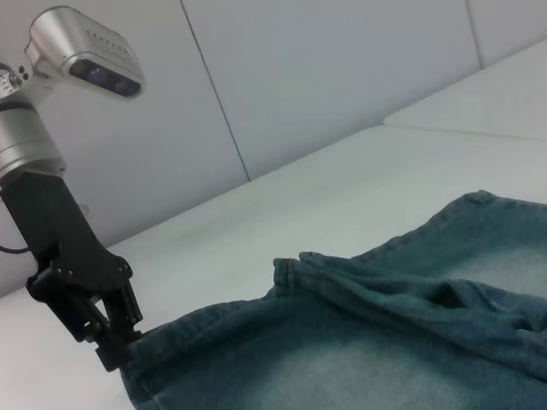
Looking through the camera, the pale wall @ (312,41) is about 921 mm away.
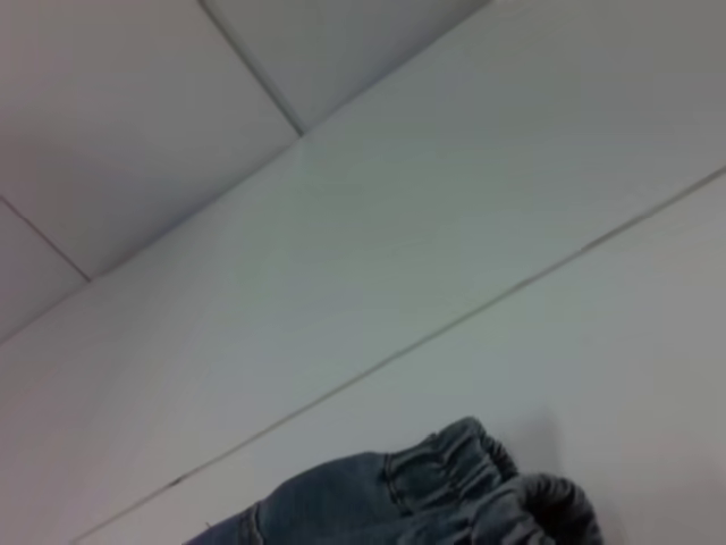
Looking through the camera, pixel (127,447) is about 522 mm away.
